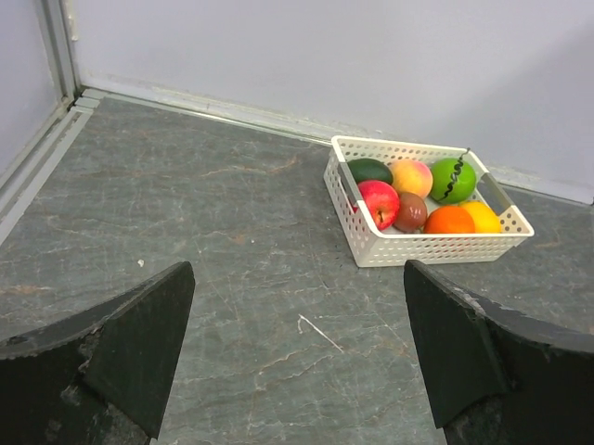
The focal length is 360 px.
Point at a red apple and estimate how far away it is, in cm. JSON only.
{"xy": [380, 197], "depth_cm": 52.5}
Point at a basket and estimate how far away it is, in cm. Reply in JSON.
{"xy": [374, 247], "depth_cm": 47.6}
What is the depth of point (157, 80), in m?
0.652
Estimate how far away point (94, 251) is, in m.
0.426
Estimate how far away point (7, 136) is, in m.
0.510
